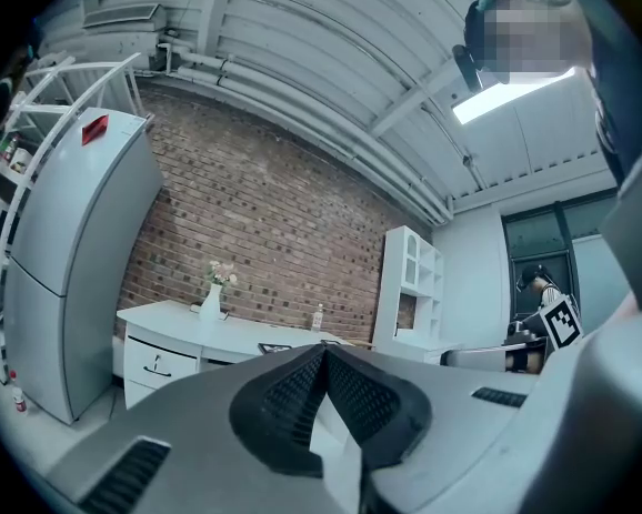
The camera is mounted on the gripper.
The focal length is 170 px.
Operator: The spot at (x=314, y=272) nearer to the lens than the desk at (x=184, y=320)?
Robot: no
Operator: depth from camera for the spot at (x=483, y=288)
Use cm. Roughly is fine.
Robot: approximately 163 centimeters
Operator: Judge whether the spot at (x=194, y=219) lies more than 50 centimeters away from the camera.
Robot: yes
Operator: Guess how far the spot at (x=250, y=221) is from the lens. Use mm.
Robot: approximately 1248 millimeters
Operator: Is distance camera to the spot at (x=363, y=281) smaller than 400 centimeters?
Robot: yes
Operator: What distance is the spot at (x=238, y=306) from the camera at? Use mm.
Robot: approximately 1118 millimeters
